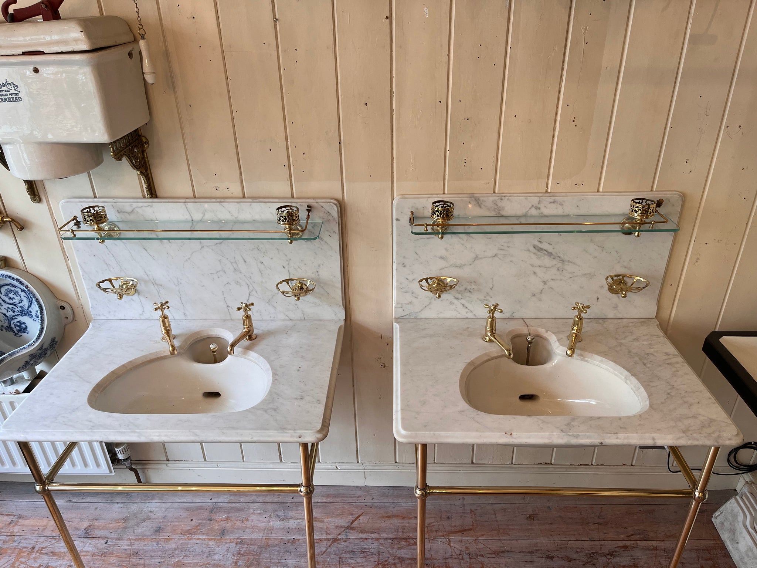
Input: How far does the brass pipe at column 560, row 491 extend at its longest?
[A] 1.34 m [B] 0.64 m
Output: B
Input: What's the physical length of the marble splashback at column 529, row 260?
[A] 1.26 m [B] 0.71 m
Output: B
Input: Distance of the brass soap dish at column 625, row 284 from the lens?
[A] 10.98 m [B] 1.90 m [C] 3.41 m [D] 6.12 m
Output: B
